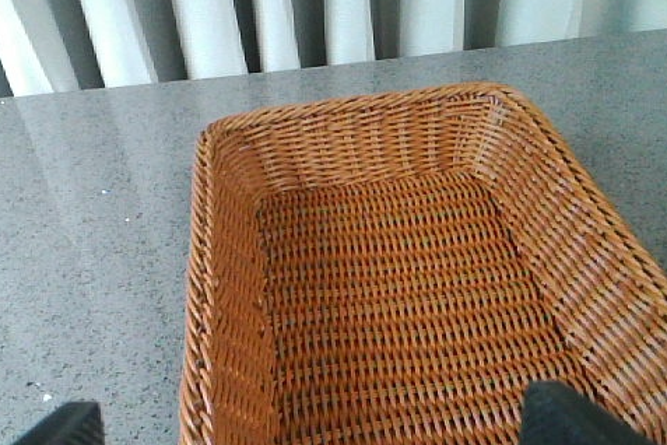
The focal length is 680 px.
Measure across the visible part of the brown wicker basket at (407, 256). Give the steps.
Real size: about 23.9 cm
Edges: (187, 342), (663, 274)
Size in pixels = sqrt((663 - 187)^2 + (342 - 274)^2) = 481 px
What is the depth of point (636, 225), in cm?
48.2
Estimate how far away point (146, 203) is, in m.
0.540
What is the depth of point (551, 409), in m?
0.096
